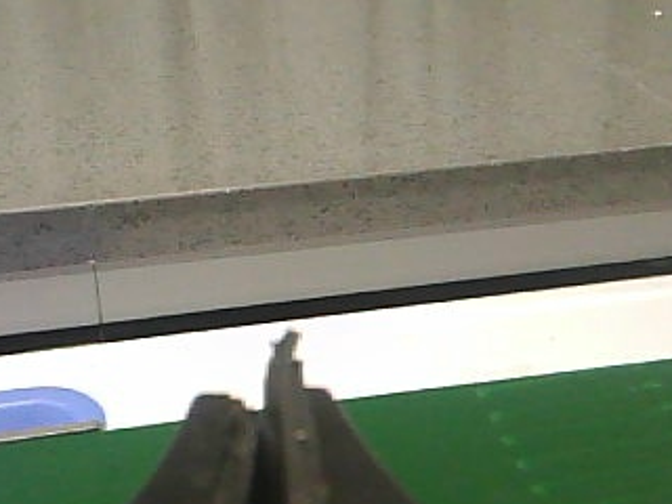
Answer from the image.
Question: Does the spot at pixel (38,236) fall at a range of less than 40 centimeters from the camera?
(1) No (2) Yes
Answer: 1

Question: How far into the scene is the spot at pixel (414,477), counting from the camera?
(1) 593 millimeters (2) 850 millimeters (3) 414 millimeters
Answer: 3

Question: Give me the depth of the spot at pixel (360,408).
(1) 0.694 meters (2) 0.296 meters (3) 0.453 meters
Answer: 3

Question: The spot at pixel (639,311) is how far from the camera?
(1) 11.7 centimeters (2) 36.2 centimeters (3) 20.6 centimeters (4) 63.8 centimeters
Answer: 4

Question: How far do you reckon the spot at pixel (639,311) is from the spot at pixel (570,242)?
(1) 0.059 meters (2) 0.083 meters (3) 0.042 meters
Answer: 1

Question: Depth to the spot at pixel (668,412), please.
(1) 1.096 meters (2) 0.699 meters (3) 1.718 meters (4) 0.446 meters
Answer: 4

